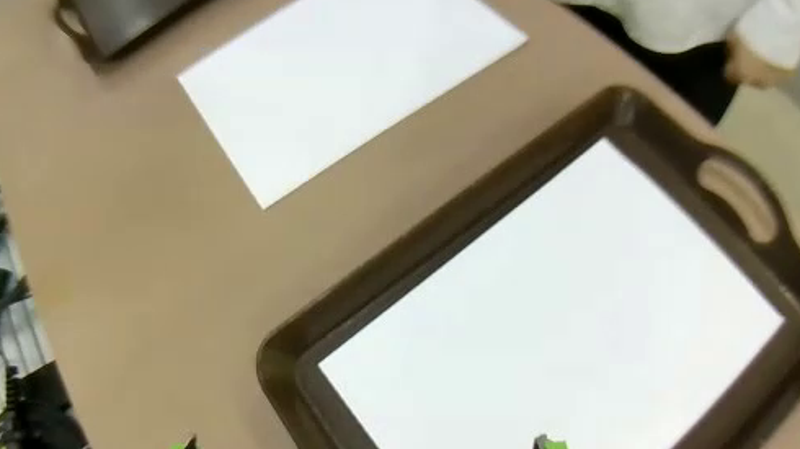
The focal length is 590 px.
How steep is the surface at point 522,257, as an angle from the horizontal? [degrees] 2
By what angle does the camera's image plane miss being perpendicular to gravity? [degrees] 28
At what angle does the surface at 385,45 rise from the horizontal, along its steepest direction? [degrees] 1
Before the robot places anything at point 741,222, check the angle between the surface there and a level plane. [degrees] 7
